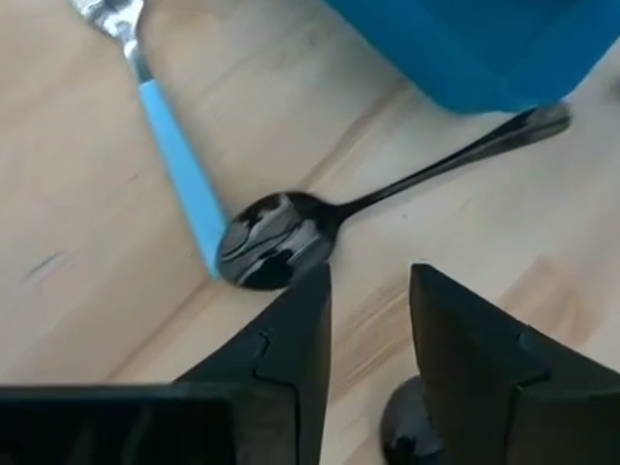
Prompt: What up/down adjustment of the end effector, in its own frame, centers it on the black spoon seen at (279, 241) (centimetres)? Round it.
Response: Shift 3 cm down.

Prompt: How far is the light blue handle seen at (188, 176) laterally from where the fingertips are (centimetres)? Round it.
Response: Something like 7 cm to the left.

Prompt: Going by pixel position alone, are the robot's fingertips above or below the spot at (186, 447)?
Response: In the picture, the robot's fingertips are above the spot at (186, 447).

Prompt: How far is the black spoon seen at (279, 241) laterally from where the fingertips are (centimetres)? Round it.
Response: Something like 3 cm to the left.

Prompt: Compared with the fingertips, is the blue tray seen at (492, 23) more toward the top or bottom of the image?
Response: The blue tray seen at (492, 23) is nearer the top of the image than the fingertips.

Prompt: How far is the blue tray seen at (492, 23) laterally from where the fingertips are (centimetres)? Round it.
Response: Something like 6 cm to the right.

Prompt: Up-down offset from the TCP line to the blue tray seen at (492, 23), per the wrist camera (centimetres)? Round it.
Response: Offset is 5 cm up.

